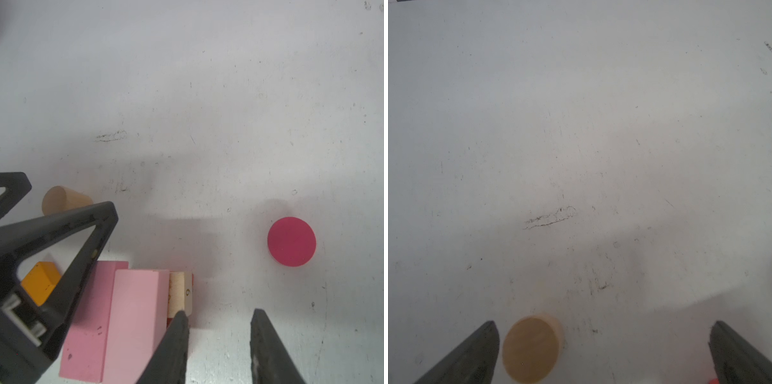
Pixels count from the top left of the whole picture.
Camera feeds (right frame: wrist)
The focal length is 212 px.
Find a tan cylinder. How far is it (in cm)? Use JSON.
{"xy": [532, 349], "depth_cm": 11.2}
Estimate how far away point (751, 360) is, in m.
0.070
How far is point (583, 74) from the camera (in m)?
0.224
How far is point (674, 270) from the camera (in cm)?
15.8
